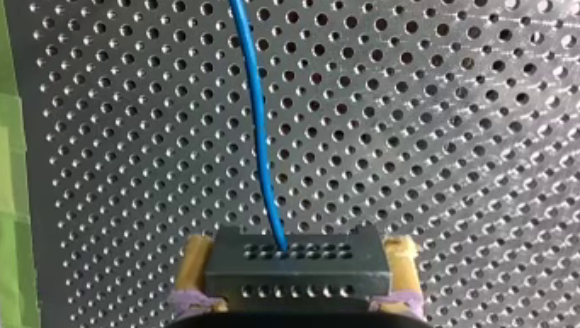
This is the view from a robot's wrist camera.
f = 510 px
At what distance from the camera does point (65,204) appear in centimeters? 43.9 cm
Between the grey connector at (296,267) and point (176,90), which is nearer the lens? the grey connector at (296,267)
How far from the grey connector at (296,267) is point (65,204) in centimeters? 37.7 cm
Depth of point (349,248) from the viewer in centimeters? 12.3 cm
